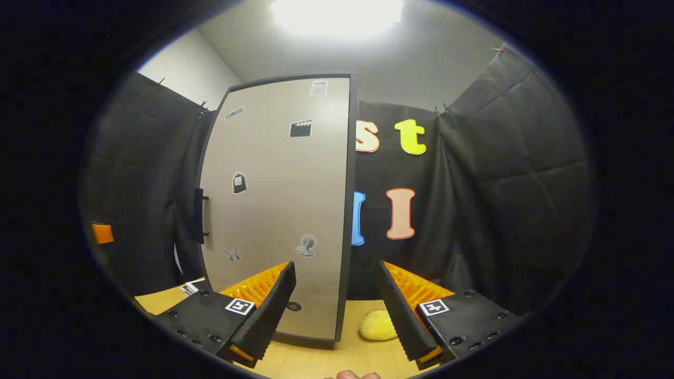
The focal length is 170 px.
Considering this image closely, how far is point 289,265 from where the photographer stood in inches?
5.64

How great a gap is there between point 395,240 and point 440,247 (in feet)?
0.798

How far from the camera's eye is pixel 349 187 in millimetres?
298

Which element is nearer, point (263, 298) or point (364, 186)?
point (263, 298)

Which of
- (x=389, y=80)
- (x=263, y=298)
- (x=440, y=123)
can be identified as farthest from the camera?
(x=389, y=80)

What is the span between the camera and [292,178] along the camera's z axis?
0.308m

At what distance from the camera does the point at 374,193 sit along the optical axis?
0.800 m

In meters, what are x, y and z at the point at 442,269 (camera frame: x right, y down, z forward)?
(0.534, 0.444, 0.664)

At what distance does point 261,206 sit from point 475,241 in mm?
781

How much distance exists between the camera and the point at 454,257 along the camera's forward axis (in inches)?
24.72

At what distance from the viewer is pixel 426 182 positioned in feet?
2.536

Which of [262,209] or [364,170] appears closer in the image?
[262,209]

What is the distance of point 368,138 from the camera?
81.0 centimetres

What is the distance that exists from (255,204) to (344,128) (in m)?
0.247

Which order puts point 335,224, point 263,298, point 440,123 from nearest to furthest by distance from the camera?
point 263,298 < point 335,224 < point 440,123

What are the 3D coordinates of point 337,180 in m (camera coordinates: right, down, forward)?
(-0.001, -0.028, 0.302)

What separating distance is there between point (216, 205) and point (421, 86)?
167.4cm

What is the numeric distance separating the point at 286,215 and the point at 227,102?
39.8cm

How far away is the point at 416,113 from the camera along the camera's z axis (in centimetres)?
80.8

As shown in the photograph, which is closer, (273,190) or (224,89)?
(273,190)

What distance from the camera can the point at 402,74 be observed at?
1077 millimetres

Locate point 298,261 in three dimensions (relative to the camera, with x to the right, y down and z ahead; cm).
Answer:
(-7.8, 15.0, 30.0)

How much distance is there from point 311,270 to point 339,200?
0.546ft
